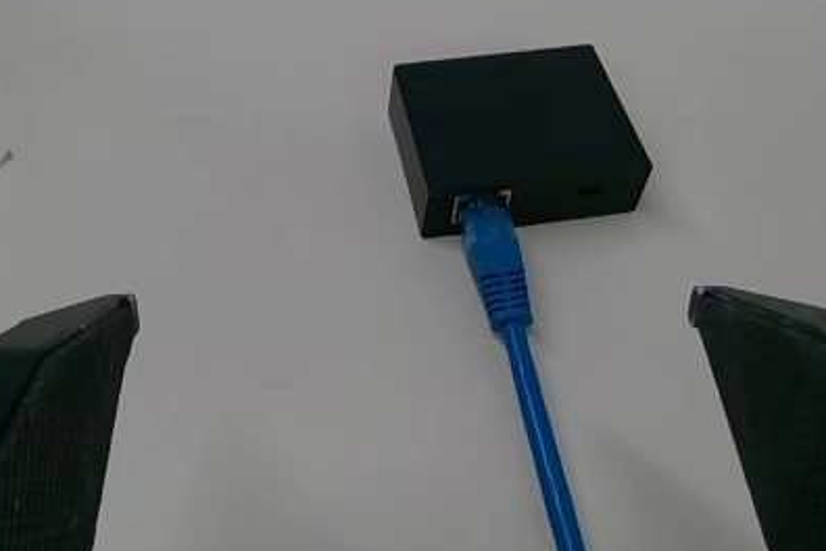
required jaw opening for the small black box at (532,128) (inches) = 2.2
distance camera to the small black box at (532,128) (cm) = 19.9
